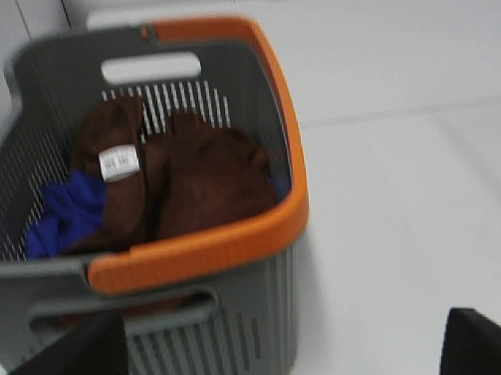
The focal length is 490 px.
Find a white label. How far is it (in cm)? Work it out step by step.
Pixel: (118, 160)
Endpoints: (100, 166), (138, 159)
Size in the image = sqrt((138 - 100)^2 + (166 - 159)^2) = 39 px
Actual size: about 3.5 cm
Depth = focal length * actual size / size in the image = 490 * 3.5 / 39 = 44.0 cm
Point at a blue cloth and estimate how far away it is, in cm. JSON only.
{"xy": [73, 203], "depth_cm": 49.4}
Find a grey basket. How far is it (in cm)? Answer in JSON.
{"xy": [223, 346], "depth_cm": 37.0}
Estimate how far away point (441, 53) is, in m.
0.943
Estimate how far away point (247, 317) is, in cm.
35.6
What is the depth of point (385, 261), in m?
0.546
